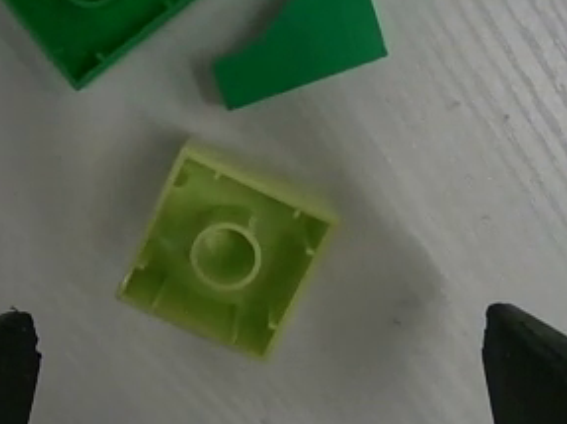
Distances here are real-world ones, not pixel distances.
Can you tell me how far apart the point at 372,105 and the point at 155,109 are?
0.145ft

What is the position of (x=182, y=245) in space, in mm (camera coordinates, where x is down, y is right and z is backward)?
(6, -19, -146)

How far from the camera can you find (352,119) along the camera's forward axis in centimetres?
16.0

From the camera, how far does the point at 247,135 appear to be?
16.1 centimetres

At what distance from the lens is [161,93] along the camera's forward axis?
0.521ft

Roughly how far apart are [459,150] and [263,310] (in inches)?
2.08

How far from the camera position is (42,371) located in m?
0.172

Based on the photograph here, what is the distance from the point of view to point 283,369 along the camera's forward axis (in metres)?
0.172

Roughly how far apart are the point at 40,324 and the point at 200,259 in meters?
0.047

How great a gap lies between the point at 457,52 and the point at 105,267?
0.086 m

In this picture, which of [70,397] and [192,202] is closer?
[192,202]

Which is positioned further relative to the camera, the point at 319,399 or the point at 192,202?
the point at 319,399

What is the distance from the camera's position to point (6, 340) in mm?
131

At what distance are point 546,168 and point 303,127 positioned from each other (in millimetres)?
52

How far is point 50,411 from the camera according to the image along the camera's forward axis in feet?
0.571

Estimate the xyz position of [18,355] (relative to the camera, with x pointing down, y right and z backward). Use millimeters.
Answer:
(25, -47, -137)

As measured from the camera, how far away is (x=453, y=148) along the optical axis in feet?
0.531

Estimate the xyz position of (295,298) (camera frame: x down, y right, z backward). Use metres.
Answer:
(0.016, 0.002, -0.145)

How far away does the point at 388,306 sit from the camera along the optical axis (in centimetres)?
16.9

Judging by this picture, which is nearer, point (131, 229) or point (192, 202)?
point (192, 202)
